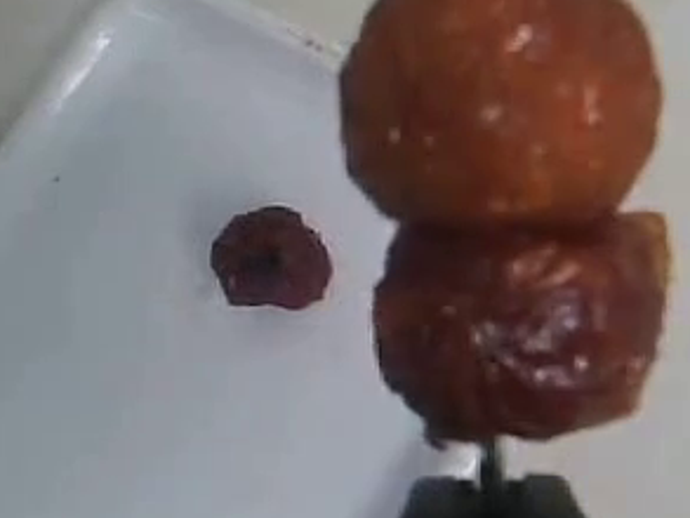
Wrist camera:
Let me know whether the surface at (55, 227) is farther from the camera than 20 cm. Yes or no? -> yes
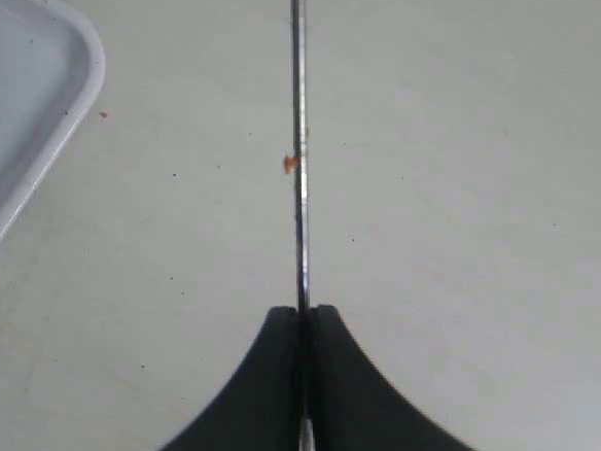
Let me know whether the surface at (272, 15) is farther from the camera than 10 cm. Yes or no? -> yes
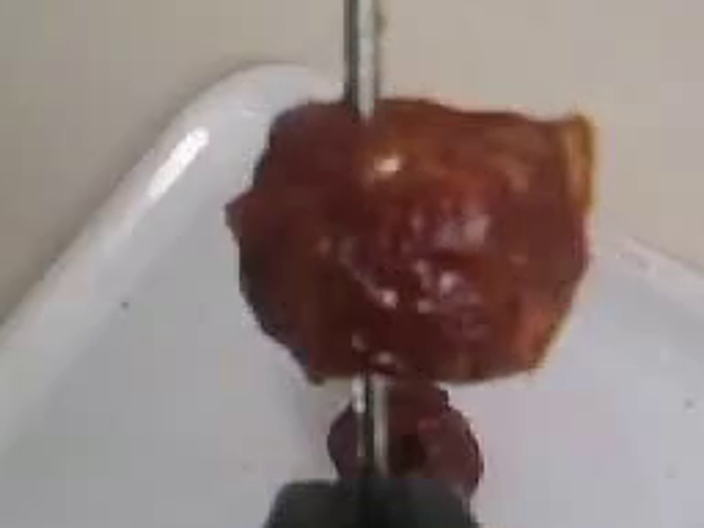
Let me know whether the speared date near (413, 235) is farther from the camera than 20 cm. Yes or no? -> no
